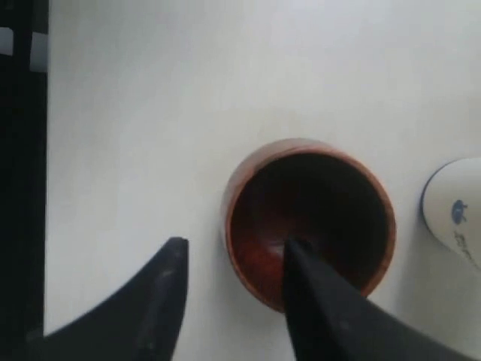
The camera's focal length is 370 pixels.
If a scanner read the photo column by column starting from the right, which would it reach first: the wooden cup at (316, 195) or the paper cup at (455, 213)? Answer: the paper cup
If the wooden cup at (316, 195) were slid straight toward the paper cup at (455, 213), would it move right or left across the image? Answer: right
